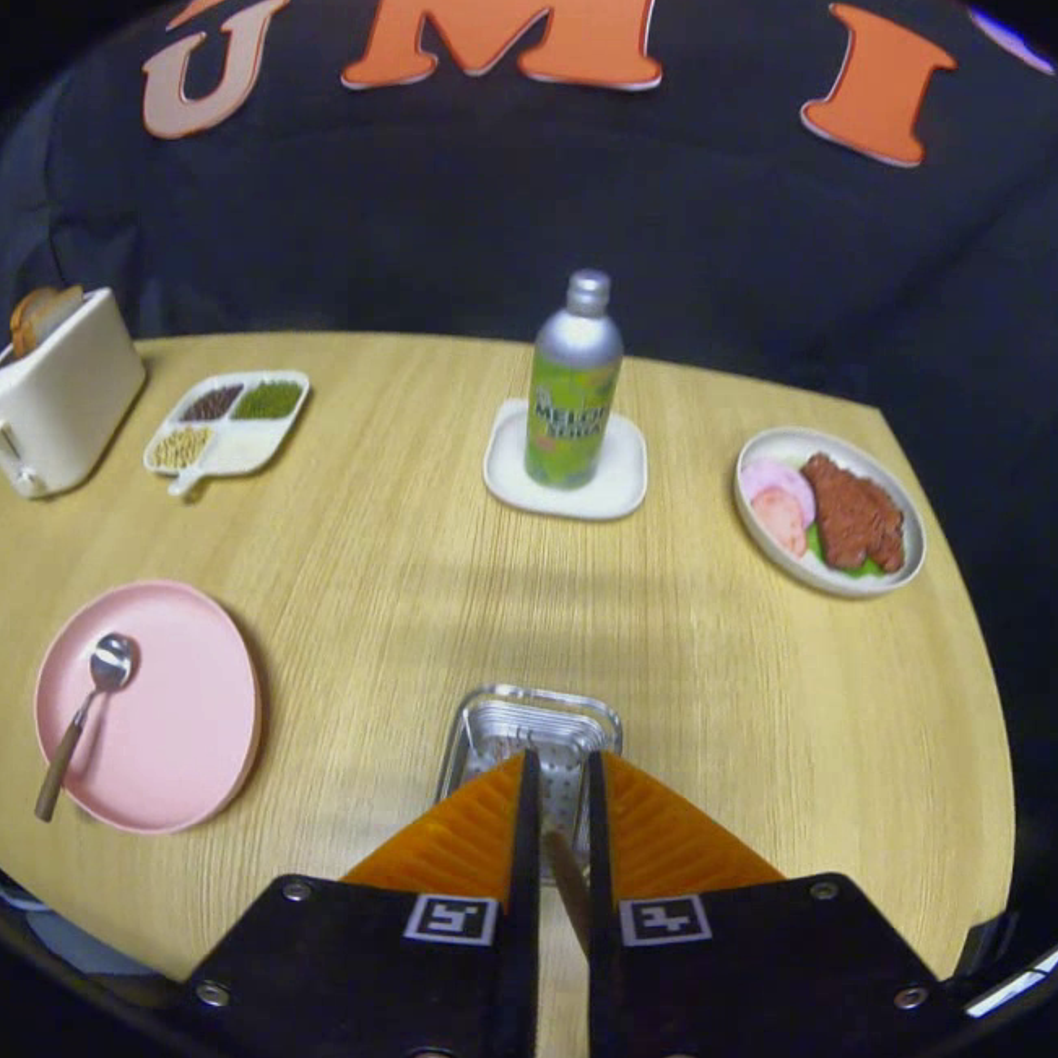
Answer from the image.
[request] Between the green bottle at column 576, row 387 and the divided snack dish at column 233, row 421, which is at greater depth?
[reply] The divided snack dish.
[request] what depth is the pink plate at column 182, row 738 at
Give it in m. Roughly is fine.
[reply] Approx. 0.26 metres.
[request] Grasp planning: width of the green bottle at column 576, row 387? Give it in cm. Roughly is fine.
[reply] Approx. 6 centimetres.
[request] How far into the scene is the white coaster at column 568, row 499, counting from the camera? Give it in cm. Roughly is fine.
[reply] Approx. 43 centimetres.
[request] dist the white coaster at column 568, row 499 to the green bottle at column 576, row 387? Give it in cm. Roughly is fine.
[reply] Approx. 12 centimetres.
